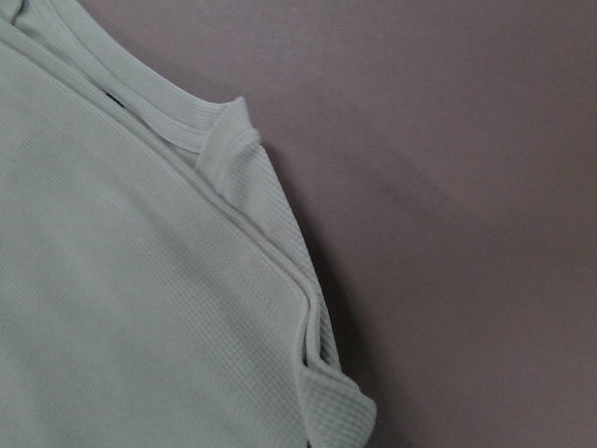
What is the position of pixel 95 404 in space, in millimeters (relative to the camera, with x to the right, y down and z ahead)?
(-114, 101, 250)

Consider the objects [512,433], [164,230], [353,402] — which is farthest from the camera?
[164,230]

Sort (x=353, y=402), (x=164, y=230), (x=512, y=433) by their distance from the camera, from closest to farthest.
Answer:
(x=353, y=402) < (x=512, y=433) < (x=164, y=230)

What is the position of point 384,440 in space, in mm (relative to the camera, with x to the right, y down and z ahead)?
(41, 104, 215)

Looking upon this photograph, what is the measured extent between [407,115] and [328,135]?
0.040 metres

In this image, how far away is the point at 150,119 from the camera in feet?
0.814

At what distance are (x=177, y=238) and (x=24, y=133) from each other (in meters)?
0.121

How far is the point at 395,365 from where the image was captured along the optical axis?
0.708 ft

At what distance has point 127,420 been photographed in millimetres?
245

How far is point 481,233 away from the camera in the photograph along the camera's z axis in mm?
209

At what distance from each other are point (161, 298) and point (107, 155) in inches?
3.45

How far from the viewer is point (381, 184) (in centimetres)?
22.0

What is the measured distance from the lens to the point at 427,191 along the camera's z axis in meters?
0.215

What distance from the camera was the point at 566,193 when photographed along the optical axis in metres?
0.201

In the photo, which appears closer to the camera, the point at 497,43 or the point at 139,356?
the point at 497,43

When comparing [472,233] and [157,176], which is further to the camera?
[157,176]

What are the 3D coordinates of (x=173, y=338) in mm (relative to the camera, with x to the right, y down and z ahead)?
(-66, 60, 235)

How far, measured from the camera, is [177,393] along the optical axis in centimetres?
23.5

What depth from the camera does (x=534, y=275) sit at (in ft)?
0.666

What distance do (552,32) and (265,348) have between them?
199mm

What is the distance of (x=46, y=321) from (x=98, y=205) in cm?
7.5

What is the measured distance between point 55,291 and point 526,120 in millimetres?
266

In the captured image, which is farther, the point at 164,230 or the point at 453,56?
the point at 164,230
